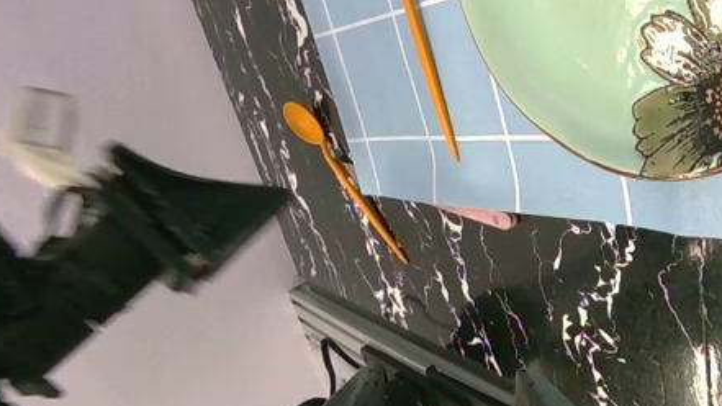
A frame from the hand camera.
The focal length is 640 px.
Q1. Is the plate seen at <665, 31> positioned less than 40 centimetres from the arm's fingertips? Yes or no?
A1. yes

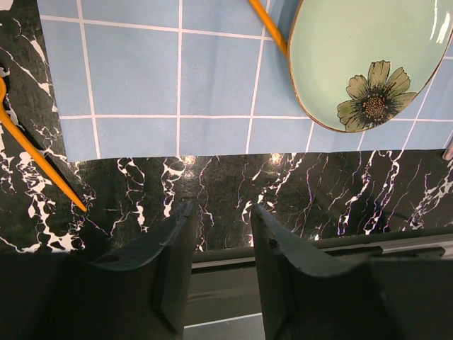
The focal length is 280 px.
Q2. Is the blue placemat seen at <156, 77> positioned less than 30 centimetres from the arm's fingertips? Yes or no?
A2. yes

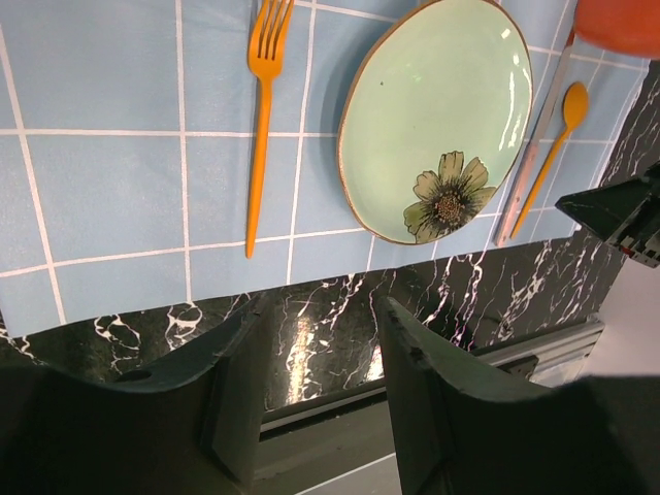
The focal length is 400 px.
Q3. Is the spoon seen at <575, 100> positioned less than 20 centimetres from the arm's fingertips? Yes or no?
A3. no

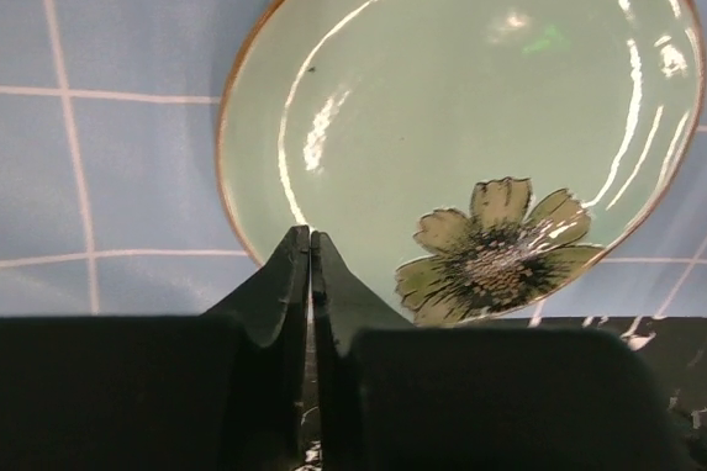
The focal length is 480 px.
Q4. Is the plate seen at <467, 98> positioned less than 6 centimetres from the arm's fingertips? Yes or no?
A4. no

